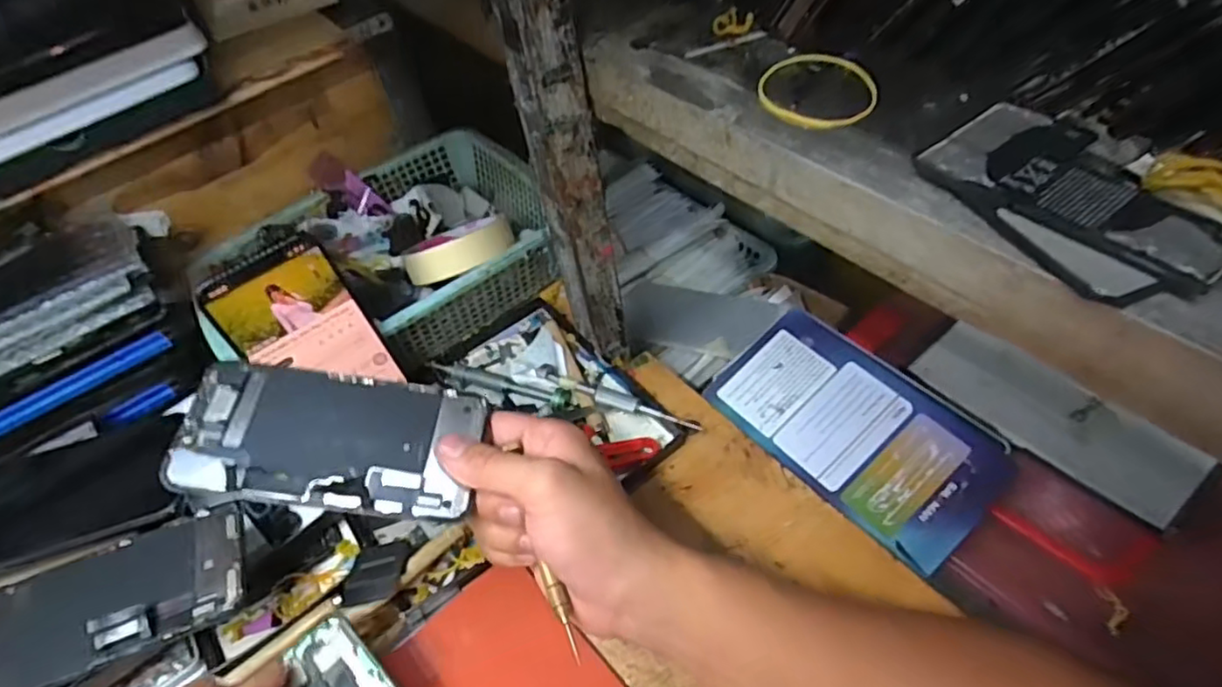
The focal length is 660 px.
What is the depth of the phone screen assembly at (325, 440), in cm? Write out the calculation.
Edge pixels: (162, 465), (470, 492)
Physical size ~ 15.6 cm
Size in the image = sqrt((470 - 162)**2 + (492 - 465)**2) = 309 px
Depth = focal length * physical size / size in the image = 660 * 15.6 / 309 = 33.3 cm
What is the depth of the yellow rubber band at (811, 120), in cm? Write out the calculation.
Edge pixels: (756, 91), (879, 91)
Physical size ~ 5.4 cm
Size in the image = 879 - 756 = 123 px
Depth = focal length * physical size / size in the image = 660 * 5.4 / 123 = 29.0 cm
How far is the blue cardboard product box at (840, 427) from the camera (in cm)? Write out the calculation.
Edge pixels: (754, 341), (980, 522)
Physical size ~ 19.6 cm
Size in the image = sqrt((980 - 754)**2 + (522 - 341)**2) = 290 px
Depth = focal length * physical size / size in the image = 660 * 19.6 / 290 = 44.6 cm
